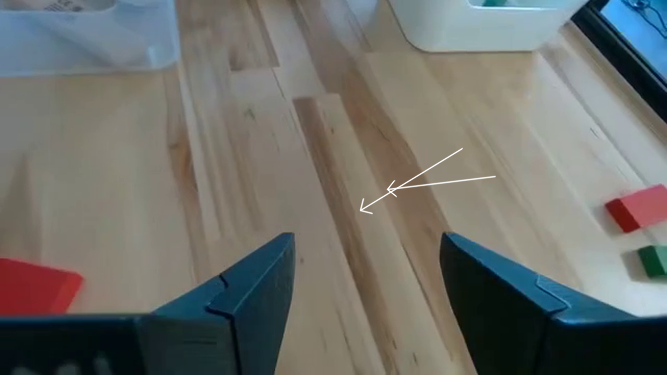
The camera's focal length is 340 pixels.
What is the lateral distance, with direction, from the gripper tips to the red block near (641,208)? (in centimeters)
right 25.2
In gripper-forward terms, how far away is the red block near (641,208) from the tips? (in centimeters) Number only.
17.3
